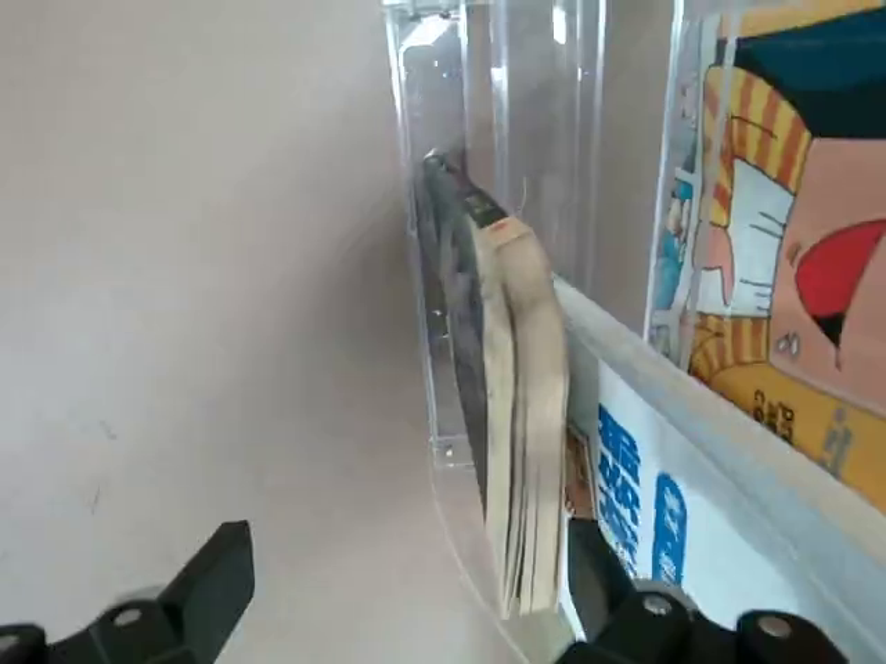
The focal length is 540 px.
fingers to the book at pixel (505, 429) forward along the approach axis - 2.1 centimeters
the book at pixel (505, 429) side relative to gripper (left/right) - right
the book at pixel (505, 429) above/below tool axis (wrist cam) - 2.2 centimeters up
